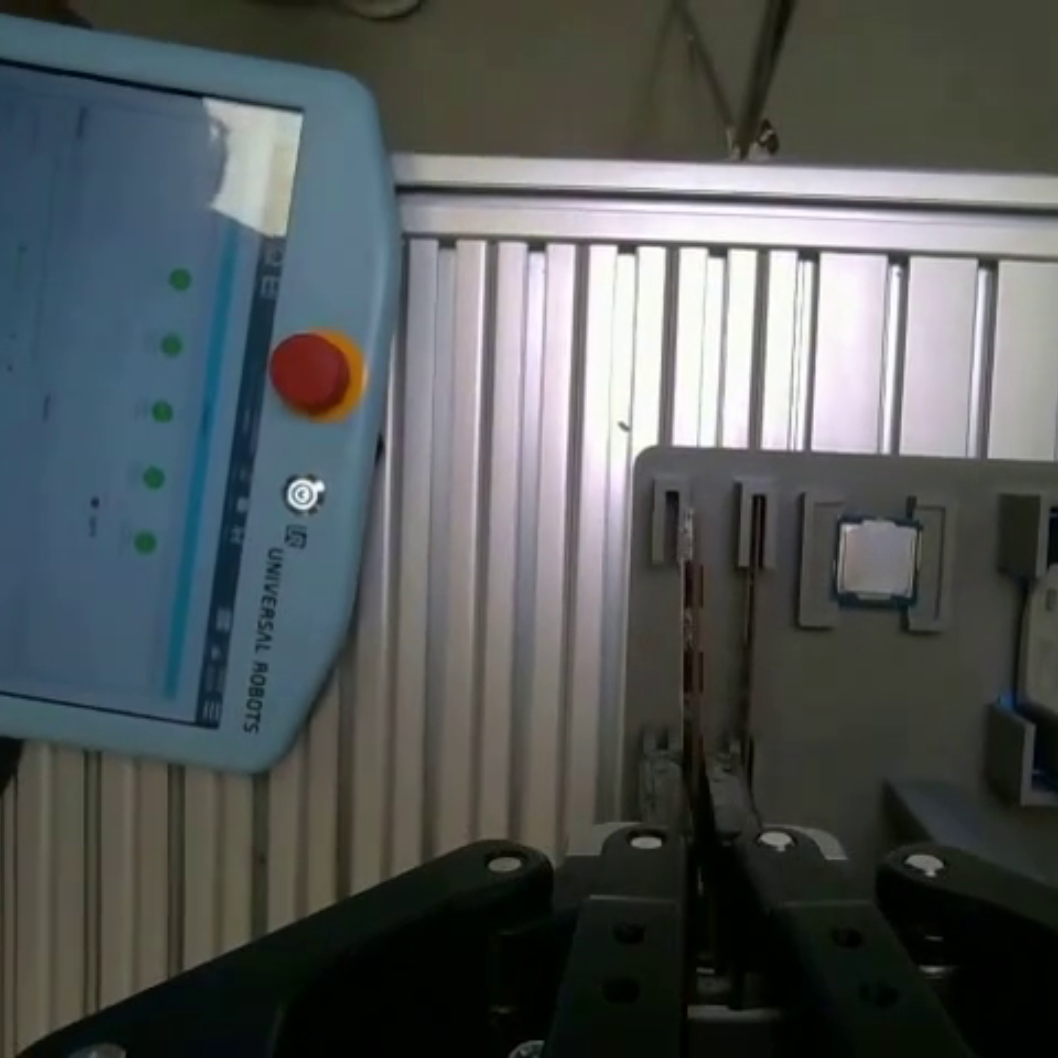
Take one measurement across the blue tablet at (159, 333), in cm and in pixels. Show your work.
Actual size ~ 29.5 cm
Edges: (159, 45), (159, 757)
Apparent size = 757 - 45 = 712 px
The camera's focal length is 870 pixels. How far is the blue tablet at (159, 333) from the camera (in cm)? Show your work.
Depth = focal length * actual size / apparent size = 870 * 29.5 / 712 = 36.0 cm
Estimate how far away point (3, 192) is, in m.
0.36
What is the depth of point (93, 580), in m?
0.37
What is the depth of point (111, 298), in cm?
36.1
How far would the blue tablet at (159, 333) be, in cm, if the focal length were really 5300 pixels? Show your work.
Depth = focal length * actual size / apparent size = 5300 * 29.5 / 712 = 219.6 cm
